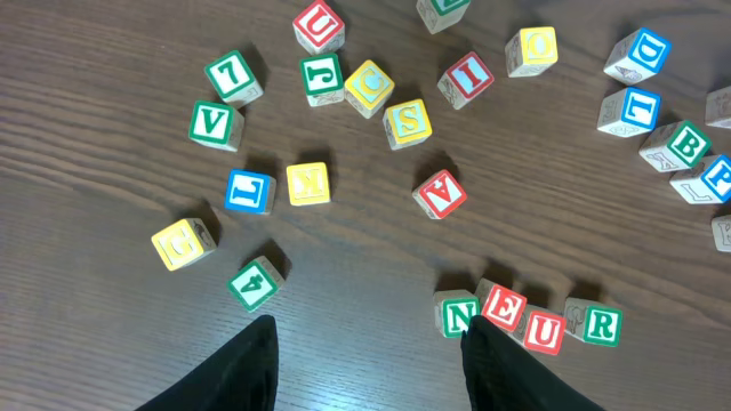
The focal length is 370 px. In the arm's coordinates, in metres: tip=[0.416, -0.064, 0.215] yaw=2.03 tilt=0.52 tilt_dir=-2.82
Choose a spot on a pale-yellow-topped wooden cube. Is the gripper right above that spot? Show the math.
Pale-yellow-topped wooden cube: at (369, 85)
Going straight down, the gripper lands at: (345, 259)
Gap right in the picture ≈ 0.015 m
Gap up in the picture ≈ 0.138 m
Picture right, in the arm's axes = (cos(yaw), sin(yaw)) = (cos(2.03), sin(2.03)) = (-0.443, 0.896)
Picture up, in the arm's axes = (-sin(yaw), cos(yaw)) = (-0.896, -0.443)
Move = gap right × picture right + gap up × picture up = 0.015 × (-0.443, 0.896) + 0.138 × (-0.896, -0.443) = (-0.130, -0.048) m
Target = tip + move = (0.416, -0.064) + (-0.130, -0.048) = (0.286, -0.112) m
Length of the move = √((-0.130)² + (-0.048)²) = 0.139 m
Lined up (within 0.02 m)? 0.139 ≥ 0.02, so no
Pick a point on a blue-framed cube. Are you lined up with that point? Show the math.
Blue-framed cube: at (252, 186)
Going straight down, the gripper lands at: (345, 259)
Gap right in the picture ≈ -0.072 m
Gap up in the picture ≈ 0.057 m
Picture right, in the arm's axes = (cos(yaw), sin(yaw)) = (cos(2.03), sin(2.03)) = (-0.443, 0.896)
Picture up, in the arm's axes = (-sin(yaw), cos(yaw)) = (-0.896, -0.443)
Move = gap right × picture right + gap up × picture up = -0.072 × (-0.443, 0.896) + 0.057 × (-0.896, -0.443) = (-0.019, -0.090) m
Target = tip + move = (0.416, -0.064) + (-0.019, -0.090) = (0.397, -0.154) m
Length of the move = √((-0.019)² + (-0.090)²) = 0.092 m
Lined up (within 0.02 m)? 0.092 ≥ 0.02, so no
